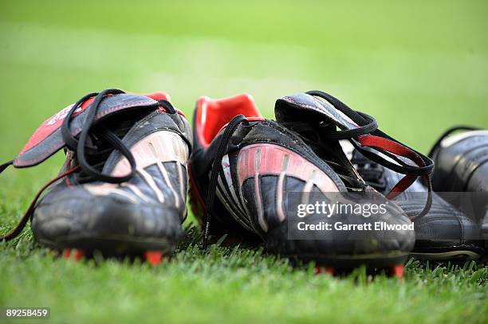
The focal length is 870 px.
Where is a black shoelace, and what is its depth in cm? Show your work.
Pixel: (216, 170)
Edges: (203, 248), (235, 116)
Apparent size = √((235 - 203)² + (248 - 116)²) = 136 px
Actual size ≈ 10.3 cm
Distance from the camera = focal length × actual size / apparent size = 870 × 10.3 / 136 = 65.9 cm
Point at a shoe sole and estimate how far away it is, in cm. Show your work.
Pixel: (111, 245)
Edges: (37, 240), (175, 247)
Apparent size = √((175 - 37)² + (247 - 240)²) = 138 px
Actual size ≈ 8.7 cm
Distance from the camera = focal length × actual size / apparent size = 870 × 8.7 / 138 = 54.8 cm
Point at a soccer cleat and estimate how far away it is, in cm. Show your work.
Pixel: (264, 187)
Edges: (194, 134), (393, 265)
Apparent size = √((393 - 194)² + (265 - 134)²) = 238 px
Actual size ≈ 17.6 cm
Distance from the camera = focal length × actual size / apparent size = 870 × 17.6 / 238 = 64.3 cm
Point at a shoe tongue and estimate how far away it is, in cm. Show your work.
Pixel: (53, 125)
Edges: (13, 160), (151, 95)
Apparent size = √((151 - 13)² + (160 - 95)²) = 153 px
Actual size ≈ 10.8 cm
Distance from the camera = focal length × actual size / apparent size = 870 × 10.8 / 153 = 61.4 cm
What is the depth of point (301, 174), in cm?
61.9
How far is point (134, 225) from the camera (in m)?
0.547
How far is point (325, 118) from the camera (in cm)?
64.3
